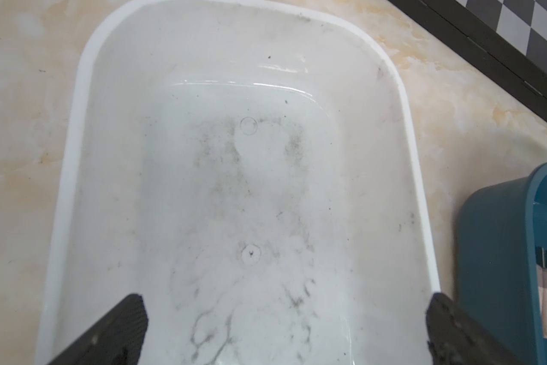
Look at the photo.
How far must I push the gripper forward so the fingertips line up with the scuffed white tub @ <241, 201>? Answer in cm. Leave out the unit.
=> 9.0
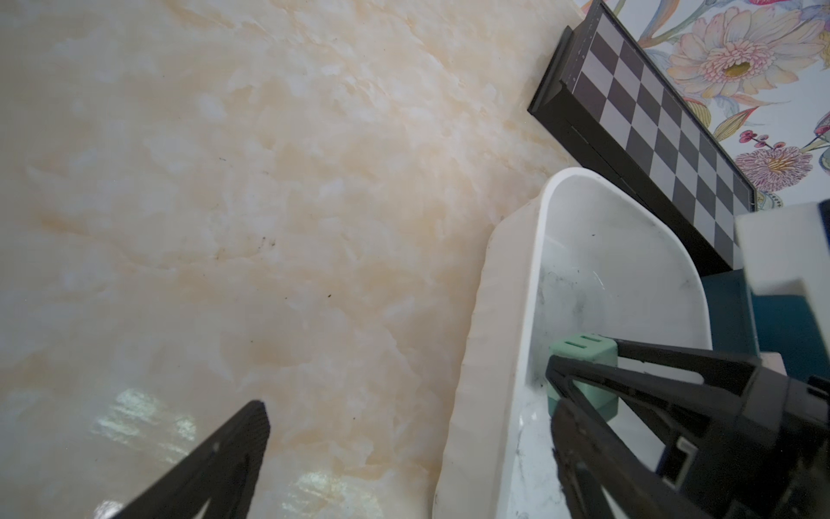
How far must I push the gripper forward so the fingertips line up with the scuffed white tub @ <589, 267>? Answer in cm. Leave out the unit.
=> 15.5
